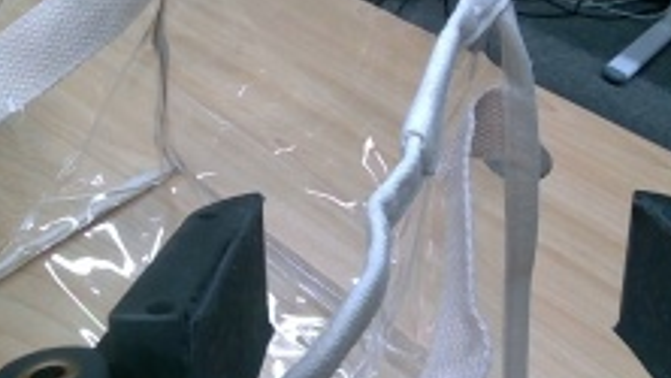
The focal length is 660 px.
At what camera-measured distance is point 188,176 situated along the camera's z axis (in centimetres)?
39.6

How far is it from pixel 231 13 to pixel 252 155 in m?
0.167

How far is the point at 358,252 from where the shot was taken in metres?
0.363

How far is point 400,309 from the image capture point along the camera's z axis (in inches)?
13.18

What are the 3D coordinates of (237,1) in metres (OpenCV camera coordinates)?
(-0.078, -0.151, 0.540)

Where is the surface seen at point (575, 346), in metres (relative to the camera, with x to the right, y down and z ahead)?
(0.124, 0.081, 0.327)

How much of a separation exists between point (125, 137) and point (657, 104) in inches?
58.41

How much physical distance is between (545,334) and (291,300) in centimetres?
13.2

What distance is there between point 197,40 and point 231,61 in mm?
37

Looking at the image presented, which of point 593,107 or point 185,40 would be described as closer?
point 185,40

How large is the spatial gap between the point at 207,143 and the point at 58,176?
3.38 inches

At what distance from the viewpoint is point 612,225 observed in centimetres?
38.9

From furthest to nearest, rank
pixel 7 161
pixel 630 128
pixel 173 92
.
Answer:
pixel 630 128
pixel 173 92
pixel 7 161

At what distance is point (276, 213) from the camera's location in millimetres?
381

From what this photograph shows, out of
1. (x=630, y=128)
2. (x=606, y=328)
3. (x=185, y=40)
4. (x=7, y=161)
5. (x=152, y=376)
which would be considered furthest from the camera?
(x=630, y=128)

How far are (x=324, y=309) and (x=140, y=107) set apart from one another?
0.196m

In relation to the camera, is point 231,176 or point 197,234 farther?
point 231,176

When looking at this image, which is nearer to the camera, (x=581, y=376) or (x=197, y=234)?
(x=197, y=234)

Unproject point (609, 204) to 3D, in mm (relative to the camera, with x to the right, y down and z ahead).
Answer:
(173, 10, 403)

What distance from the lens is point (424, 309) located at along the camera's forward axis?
1.103 feet

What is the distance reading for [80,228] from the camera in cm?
36.5

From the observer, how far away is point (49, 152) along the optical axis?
15.90 inches

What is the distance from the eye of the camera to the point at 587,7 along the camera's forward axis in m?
1.863
